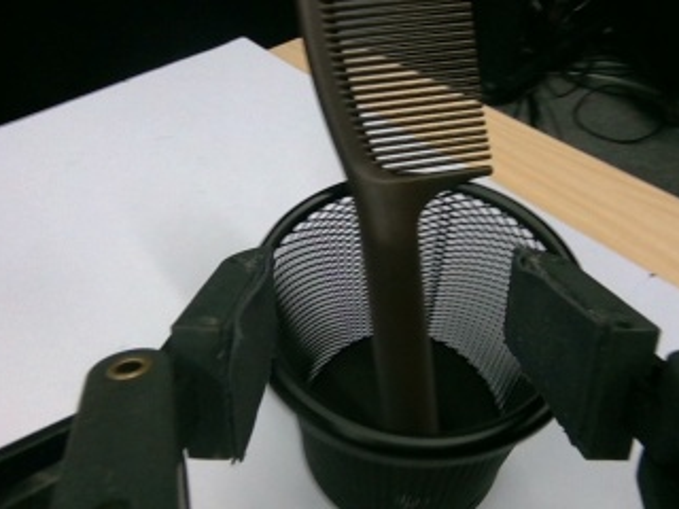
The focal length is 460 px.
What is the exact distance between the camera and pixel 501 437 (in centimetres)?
9.4

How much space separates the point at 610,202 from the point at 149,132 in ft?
1.088

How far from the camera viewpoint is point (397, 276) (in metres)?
0.108

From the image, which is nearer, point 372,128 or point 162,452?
point 162,452

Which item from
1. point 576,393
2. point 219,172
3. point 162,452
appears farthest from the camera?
point 219,172

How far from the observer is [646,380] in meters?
0.067

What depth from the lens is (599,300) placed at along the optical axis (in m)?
0.074

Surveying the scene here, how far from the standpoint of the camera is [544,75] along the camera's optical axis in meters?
1.577

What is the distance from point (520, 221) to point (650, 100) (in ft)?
5.508

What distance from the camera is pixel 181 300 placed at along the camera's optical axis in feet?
0.800

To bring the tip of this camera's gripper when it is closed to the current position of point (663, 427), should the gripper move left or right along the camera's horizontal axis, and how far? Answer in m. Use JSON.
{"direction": "right", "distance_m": 0.033}

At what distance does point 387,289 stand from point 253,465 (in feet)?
0.387

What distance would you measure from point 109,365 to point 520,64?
1.687 m

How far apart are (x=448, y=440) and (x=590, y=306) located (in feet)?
0.134

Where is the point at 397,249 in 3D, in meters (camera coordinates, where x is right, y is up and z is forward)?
(0.013, 0.001, 0.105)

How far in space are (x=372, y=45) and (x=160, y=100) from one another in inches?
12.84

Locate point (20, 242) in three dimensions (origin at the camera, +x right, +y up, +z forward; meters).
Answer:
(-0.190, 0.007, 0.278)

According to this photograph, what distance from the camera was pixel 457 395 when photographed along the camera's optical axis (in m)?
0.192

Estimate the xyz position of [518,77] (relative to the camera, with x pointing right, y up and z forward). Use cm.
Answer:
(58.3, 57.5, 147.3)

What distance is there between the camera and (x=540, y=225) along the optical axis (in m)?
0.134

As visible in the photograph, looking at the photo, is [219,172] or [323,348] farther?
[219,172]

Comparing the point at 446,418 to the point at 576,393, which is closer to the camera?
the point at 576,393

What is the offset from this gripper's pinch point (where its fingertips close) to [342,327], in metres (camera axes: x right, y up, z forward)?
(-0.011, -0.023, 0.086)

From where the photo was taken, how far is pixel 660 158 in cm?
128.8

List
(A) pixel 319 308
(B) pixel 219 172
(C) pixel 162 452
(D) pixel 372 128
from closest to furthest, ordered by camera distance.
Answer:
(C) pixel 162 452, (D) pixel 372 128, (A) pixel 319 308, (B) pixel 219 172

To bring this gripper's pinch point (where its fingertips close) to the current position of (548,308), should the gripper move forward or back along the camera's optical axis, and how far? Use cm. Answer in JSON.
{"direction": "back", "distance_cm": 3.1}

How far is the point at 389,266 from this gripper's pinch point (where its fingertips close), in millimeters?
8
